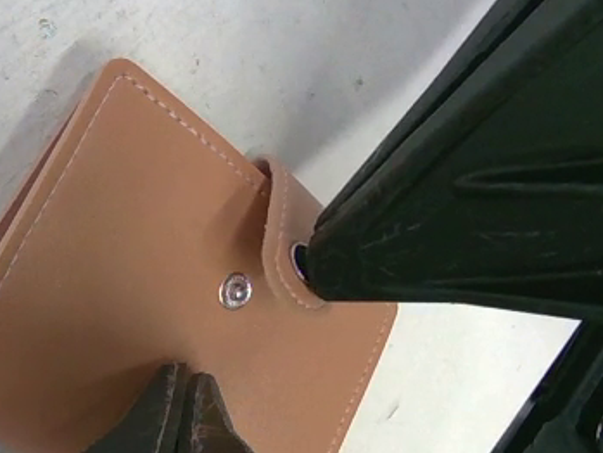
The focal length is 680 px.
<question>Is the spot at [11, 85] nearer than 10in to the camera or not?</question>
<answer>yes</answer>
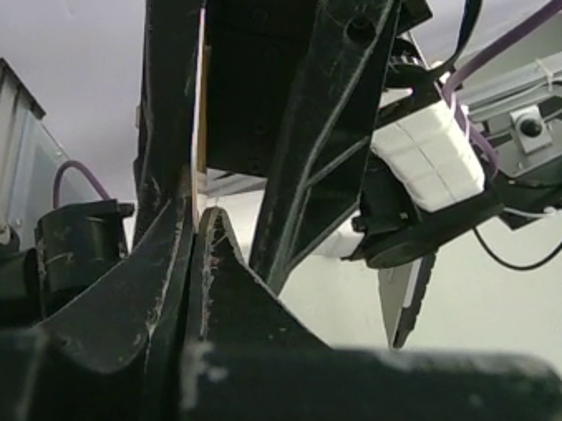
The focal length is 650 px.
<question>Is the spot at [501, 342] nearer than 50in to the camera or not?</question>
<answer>no</answer>
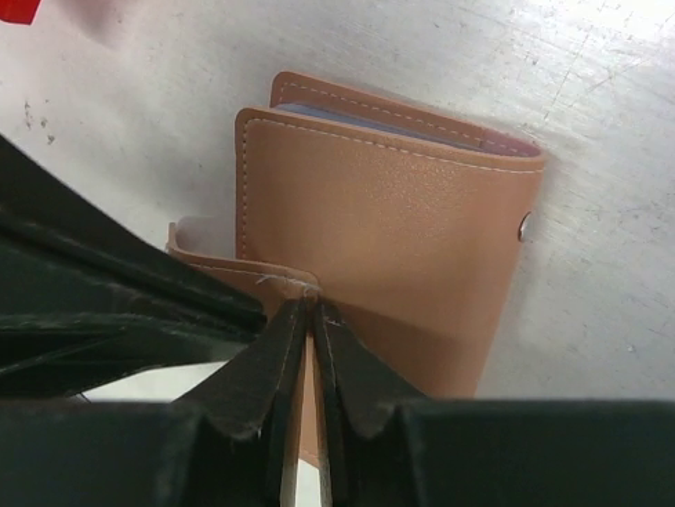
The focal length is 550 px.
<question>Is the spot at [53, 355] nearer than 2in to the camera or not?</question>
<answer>no</answer>
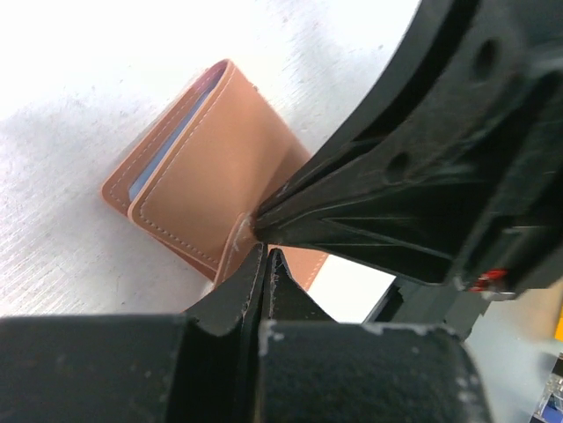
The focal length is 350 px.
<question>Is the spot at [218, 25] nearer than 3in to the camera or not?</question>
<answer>no</answer>
